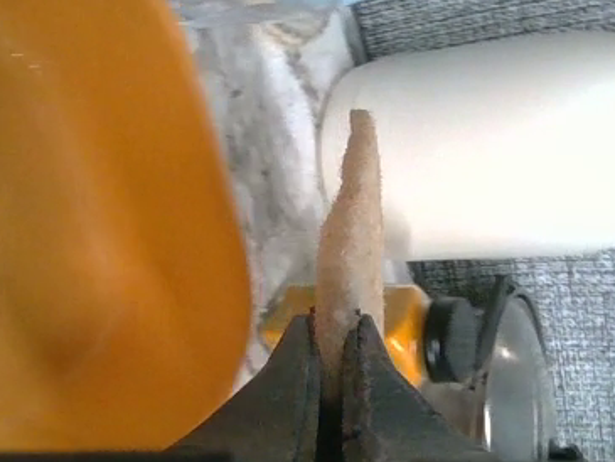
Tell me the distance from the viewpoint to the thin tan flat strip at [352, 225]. 0.137 metres from the camera.
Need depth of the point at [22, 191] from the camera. Depth: 0.236 metres.
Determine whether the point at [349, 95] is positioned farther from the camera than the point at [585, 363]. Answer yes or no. No
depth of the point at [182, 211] It's roughly 0.243 metres from the lens.
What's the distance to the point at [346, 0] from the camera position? It's roughly 0.309 metres from the lens.
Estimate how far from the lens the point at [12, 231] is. The camera is 0.233 metres from the point at [12, 231].
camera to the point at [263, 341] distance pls Close to 0.360 metres.
